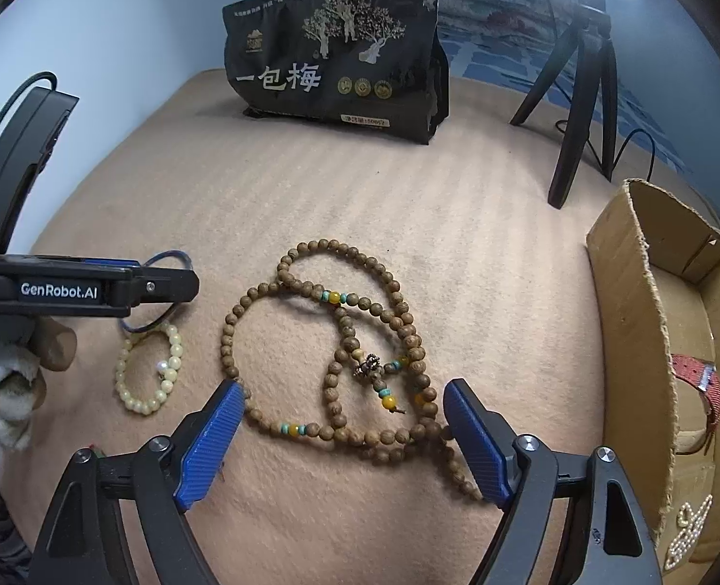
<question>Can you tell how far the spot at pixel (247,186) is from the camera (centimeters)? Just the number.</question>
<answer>21.8</answer>
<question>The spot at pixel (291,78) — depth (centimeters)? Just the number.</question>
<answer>23.3</answer>
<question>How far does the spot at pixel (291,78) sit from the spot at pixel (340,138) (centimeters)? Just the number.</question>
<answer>8.7</answer>
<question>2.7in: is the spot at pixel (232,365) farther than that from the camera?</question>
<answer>Yes.</answer>
